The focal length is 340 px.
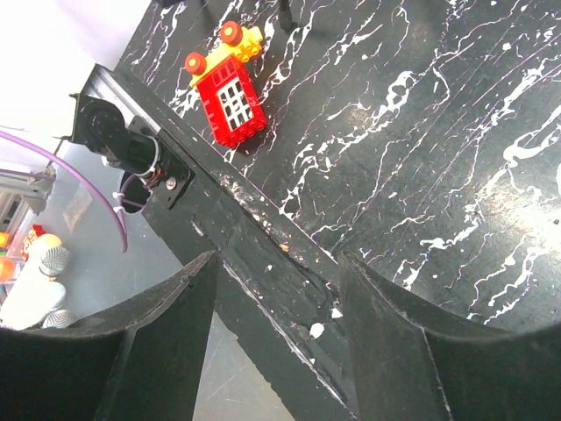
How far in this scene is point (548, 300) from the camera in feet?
0.87

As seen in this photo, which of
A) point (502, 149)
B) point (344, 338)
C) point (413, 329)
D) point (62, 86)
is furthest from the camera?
point (62, 86)

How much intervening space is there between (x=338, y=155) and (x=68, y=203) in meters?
0.58

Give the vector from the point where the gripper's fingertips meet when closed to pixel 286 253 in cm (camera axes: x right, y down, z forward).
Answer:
(0.8, 2.7, 25.3)

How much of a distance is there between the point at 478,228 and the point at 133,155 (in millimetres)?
442

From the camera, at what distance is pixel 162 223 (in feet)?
1.71

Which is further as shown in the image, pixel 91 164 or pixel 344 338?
pixel 91 164

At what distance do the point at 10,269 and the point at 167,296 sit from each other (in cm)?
80.1

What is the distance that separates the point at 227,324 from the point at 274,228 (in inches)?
5.21

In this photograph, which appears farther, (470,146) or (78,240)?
(78,240)

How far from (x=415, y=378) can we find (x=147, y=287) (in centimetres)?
50.8

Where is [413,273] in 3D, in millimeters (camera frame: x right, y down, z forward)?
(124, 55, 320)

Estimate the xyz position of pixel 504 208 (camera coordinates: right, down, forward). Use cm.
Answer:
(19.0, -0.5, 28.9)

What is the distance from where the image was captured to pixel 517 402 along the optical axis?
4.3 cm

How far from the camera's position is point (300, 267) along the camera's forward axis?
1.280ft

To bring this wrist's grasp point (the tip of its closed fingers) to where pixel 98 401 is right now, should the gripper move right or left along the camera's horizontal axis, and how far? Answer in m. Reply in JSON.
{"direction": "left", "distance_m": 0.030}

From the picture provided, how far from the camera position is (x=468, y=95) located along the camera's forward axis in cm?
31.9

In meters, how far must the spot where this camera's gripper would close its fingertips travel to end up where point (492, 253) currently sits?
0.23

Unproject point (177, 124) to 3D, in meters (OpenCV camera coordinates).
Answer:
(-0.165, -0.143, 0.545)

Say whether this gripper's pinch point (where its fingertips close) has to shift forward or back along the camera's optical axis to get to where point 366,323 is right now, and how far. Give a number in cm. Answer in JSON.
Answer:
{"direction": "back", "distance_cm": 4.7}

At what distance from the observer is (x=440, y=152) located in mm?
324

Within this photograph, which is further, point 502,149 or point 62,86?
point 62,86

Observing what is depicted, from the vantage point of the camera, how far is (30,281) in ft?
2.07

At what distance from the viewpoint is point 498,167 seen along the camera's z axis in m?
0.30

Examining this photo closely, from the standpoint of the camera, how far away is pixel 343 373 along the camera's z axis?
34.2 centimetres

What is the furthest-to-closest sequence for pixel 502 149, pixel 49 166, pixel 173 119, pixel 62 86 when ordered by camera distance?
pixel 49 166
pixel 62 86
pixel 173 119
pixel 502 149

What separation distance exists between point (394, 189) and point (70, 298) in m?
0.59
